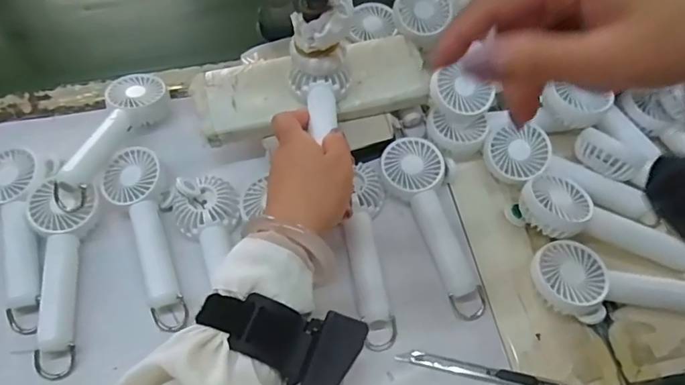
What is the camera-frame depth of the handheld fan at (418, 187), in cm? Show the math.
Opposite edges: (407, 136), (459, 318)
Physical size across the view ≈ 16.4 cm
Size in pixels = sqrt((459 - 407)^2 + (318 - 136)^2) = 189 px
Focal length ≈ 500 px
Depth = focal length * physical size / size in pixels = 500 * 16.4 / 189 = 43.4 cm
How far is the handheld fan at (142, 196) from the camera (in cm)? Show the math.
Opposite edges: (116, 153), (187, 324)
Physical size across the view ≈ 15.9 cm
Size in pixels = sqrt((187 - 116)^2 + (324 - 153)^2) = 185 px
Depth = focal length * physical size / size in pixels = 500 * 15.9 / 185 = 43.0 cm
